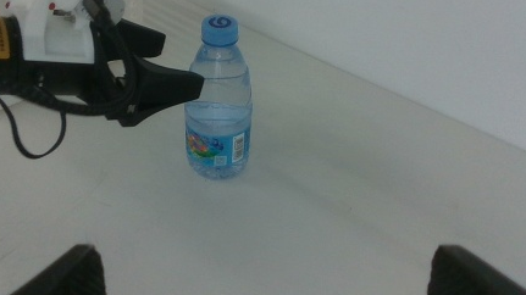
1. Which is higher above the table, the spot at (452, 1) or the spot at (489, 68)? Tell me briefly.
It's the spot at (452, 1).
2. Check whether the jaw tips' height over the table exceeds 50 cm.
no
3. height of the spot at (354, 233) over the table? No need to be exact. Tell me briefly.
It's 0 cm up.
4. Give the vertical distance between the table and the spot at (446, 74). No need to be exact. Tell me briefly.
Its height is 5 cm.
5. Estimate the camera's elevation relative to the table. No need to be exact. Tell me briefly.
The camera is at 39 cm.
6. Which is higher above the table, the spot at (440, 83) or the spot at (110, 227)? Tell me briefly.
It's the spot at (440, 83).
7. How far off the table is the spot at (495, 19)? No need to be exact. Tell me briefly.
It's 13 cm up.
